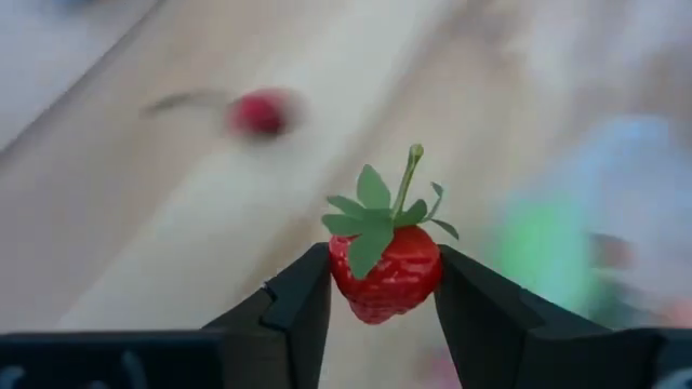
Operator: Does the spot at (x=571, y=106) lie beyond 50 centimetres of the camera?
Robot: No.
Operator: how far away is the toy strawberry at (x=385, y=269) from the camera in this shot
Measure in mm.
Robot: 90 millimetres.
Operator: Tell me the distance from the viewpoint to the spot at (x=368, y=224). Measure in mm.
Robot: 97 millimetres.
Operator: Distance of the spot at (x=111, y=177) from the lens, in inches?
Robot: 5.2 inches.
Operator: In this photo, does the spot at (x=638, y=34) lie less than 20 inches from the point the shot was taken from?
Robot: Yes.
